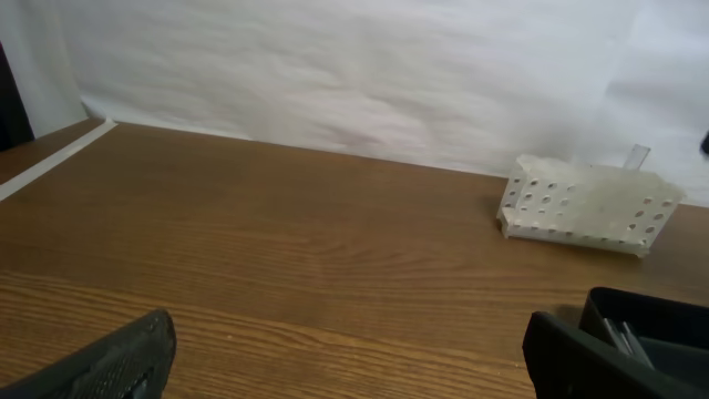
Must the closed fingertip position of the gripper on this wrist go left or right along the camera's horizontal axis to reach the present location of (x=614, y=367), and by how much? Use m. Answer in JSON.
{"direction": "right", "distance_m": 0.050}

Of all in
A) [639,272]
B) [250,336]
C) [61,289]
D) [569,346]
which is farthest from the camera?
[639,272]

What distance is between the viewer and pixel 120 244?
37.7 cm

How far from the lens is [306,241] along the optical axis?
41.1cm

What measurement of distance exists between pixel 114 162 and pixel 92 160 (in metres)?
0.034

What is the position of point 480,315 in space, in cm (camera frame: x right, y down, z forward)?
(12.6, 10.9, 33.8)

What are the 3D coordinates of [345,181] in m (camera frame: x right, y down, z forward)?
(-0.002, -0.029, 0.549)

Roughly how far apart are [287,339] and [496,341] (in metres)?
0.181

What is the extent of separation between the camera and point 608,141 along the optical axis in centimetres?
56.7

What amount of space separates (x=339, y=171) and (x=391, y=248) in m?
0.203

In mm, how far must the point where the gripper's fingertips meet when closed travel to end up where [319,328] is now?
225

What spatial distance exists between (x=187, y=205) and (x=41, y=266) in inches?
6.13

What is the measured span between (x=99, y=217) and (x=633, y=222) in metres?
0.634

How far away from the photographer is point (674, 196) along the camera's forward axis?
413mm

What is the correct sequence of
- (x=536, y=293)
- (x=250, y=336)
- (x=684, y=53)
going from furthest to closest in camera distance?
(x=684, y=53)
(x=536, y=293)
(x=250, y=336)

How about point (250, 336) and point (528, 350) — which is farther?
point (250, 336)

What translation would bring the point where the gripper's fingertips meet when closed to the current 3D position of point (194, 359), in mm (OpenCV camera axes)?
(-116, 85, 174)

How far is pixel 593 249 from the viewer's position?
0.452 metres

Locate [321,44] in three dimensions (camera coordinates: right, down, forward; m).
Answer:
(-0.039, -0.242, 0.556)

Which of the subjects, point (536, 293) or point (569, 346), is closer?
point (569, 346)

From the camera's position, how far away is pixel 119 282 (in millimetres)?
330

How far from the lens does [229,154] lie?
1.948ft

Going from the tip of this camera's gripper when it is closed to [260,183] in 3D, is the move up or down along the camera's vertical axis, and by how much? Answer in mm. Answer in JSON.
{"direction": "up", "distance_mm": 60}

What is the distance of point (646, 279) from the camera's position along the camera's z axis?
40.9 cm

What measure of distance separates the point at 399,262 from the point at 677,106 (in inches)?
19.70

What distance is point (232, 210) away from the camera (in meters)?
0.452

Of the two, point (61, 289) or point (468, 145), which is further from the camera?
point (468, 145)
